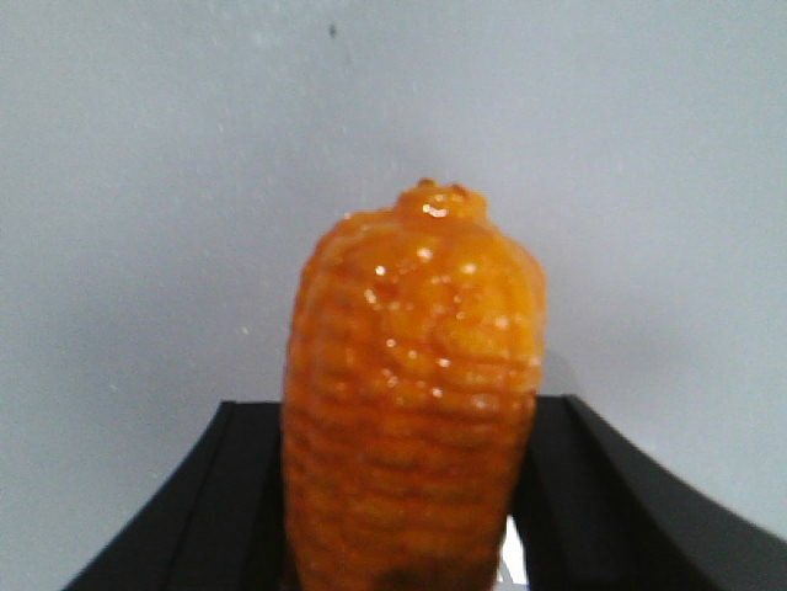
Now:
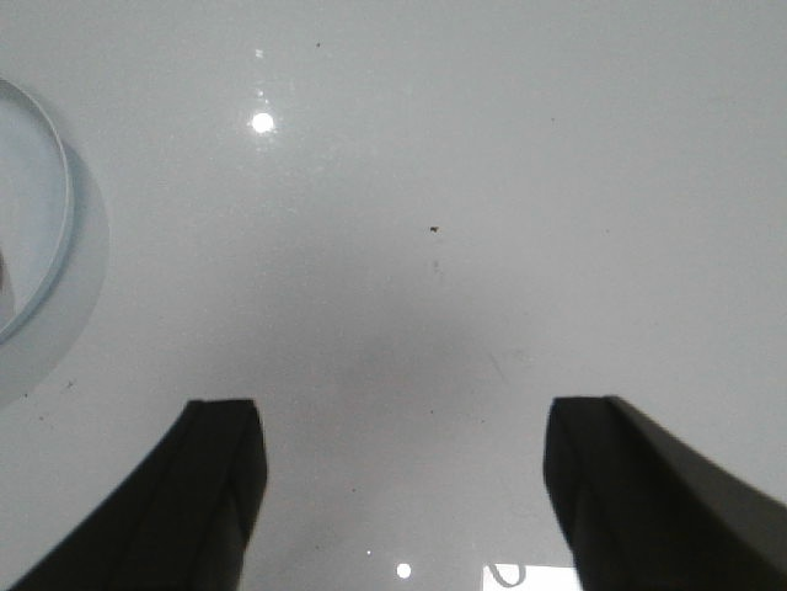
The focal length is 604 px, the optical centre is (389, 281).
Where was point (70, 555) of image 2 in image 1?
on the gripper
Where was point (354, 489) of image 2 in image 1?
out of view
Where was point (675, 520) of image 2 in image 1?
on the gripper
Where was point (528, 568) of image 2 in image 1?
out of view
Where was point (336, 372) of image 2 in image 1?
out of view
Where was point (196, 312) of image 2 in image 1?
out of view
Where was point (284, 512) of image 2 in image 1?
out of view
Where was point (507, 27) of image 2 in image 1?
out of view
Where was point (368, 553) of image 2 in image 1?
out of view
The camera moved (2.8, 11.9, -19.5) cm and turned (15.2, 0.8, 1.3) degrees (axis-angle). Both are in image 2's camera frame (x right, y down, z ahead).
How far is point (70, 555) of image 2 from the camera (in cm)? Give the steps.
In image 1: it moves with the camera, so can't triangulate
Depth by eye ≈ 7.2 cm
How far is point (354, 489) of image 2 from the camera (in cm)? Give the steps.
In image 1: out of view, so can't triangulate
Depth by eye ≈ 29.9 cm
